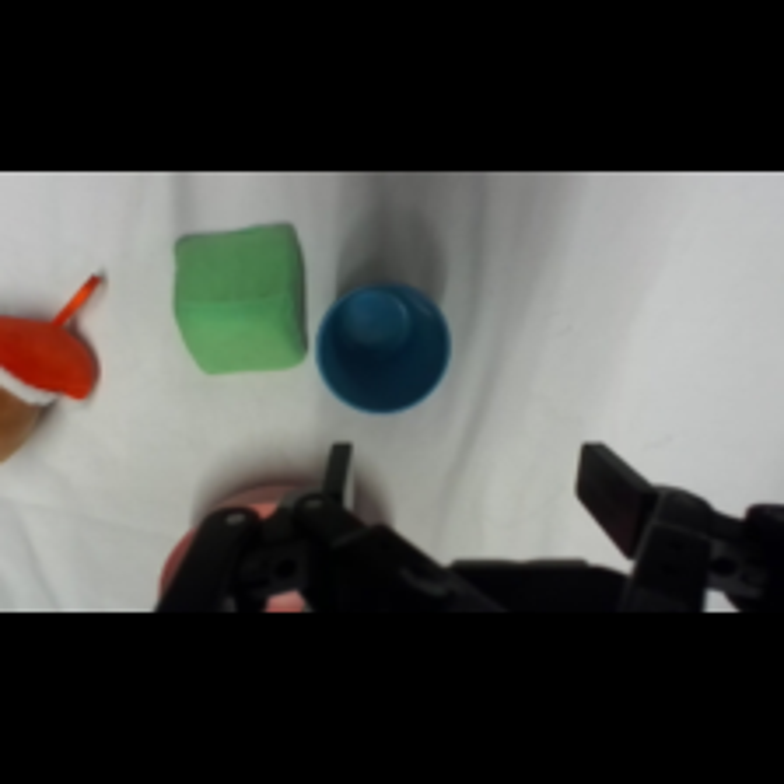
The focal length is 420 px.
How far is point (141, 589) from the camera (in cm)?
38.5
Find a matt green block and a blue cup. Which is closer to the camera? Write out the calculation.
Matt green block: at (239, 299), depth ≈ 27.0 cm
Blue cup: at (383, 348), depth ≈ 32.7 cm
Comparison: 27.0 < 32.7
Closer: matt green block
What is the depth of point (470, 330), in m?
0.332
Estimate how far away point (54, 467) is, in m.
0.339
